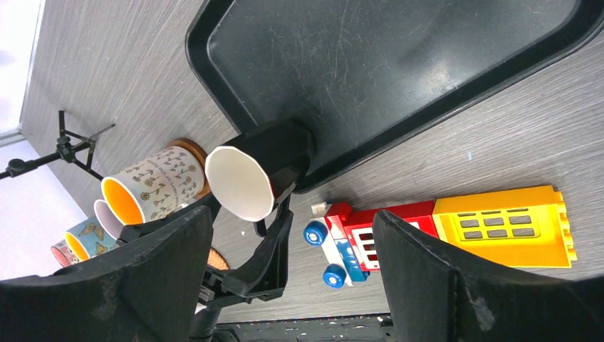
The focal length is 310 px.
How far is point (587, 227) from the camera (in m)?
0.27
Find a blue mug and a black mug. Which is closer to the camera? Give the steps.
Blue mug: pixel (89, 240), depth ≈ 62.7 cm
Black mug: pixel (258, 164), depth ≈ 28.1 cm
Compare the depths: 28.1 < 62.7
Closer to the camera: black mug
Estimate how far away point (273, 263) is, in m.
0.30
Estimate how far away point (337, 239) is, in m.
0.36
